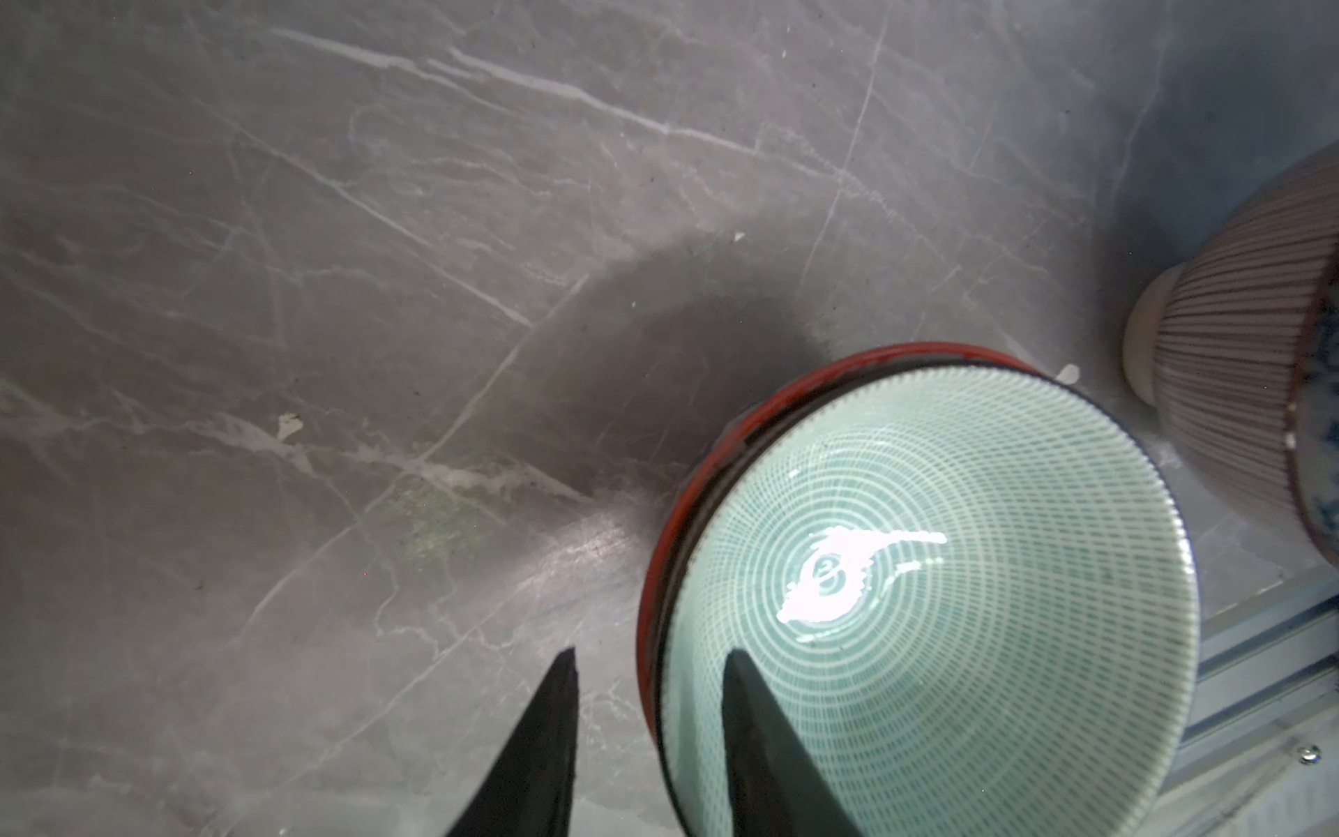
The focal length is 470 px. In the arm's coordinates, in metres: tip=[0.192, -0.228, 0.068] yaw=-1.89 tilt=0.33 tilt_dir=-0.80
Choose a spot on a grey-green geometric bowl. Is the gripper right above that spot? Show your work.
Grey-green geometric bowl: at (941, 565)
Where the gripper would land: (649, 680)
Gap right in the picture: about 0.083 m
Gap up in the picture: about 0.006 m
Picture right, in the arm's axes = (cos(yaw), sin(yaw)) = (cos(-1.89), sin(-1.89)) = (-0.314, -0.949)
Picture up, in the arm's axes = (-sin(yaw), cos(yaw)) = (0.949, -0.314)
Move = gap right * picture right + gap up * picture up = 0.083 * (-0.314, -0.949) + 0.006 * (0.949, -0.314) = (-0.020, -0.081) m
Target = tip + move = (0.192, -0.228) + (-0.020, -0.081) = (0.172, -0.309) m
Length of the move = sqrt((-0.020)^2 + (-0.081)^2) = 0.083 m
Lined up (within 0.02 m)? 0.083 >= 0.02, so no
